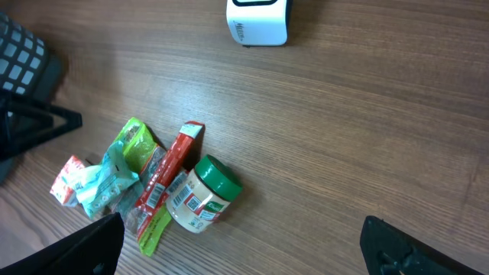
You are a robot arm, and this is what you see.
| the green lid distance (gripper tips) | 20.4 centimeters. |
